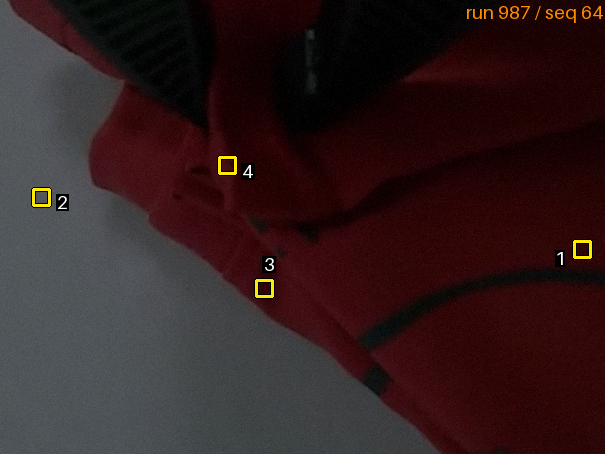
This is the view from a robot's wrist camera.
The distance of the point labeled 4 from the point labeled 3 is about 0.026 meters.
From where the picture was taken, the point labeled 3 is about 0.132 meters away.
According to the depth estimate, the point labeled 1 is 0.134 meters from the camera.
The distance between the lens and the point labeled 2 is 0.139 meters.
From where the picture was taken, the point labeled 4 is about 0.129 meters away.
